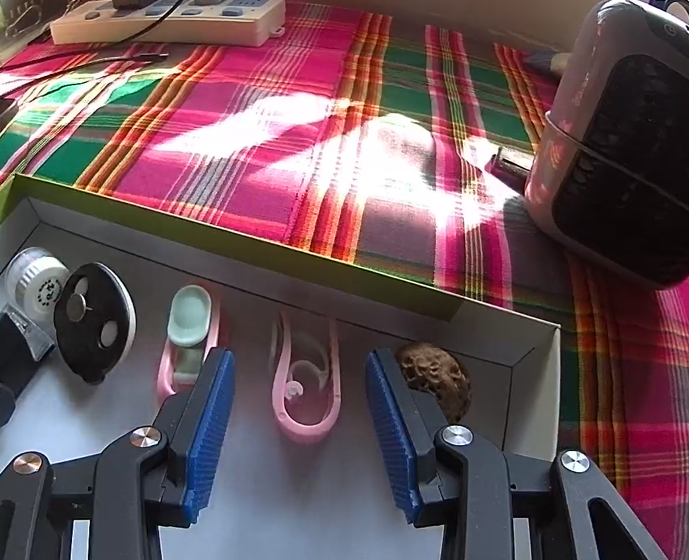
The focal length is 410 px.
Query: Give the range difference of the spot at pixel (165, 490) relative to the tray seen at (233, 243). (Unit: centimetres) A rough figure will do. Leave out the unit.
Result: -7
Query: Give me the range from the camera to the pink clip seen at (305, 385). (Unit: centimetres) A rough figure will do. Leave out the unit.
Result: 13
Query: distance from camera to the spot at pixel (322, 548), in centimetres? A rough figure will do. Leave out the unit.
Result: 11
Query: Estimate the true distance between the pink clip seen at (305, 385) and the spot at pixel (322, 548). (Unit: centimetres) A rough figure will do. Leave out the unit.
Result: 6
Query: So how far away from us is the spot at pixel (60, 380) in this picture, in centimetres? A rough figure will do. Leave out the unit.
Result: 13
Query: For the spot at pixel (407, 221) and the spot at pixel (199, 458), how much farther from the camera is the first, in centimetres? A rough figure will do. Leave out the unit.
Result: 12
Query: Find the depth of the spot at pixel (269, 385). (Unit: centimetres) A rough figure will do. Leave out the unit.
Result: 14
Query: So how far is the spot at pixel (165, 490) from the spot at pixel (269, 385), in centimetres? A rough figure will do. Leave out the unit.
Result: 8
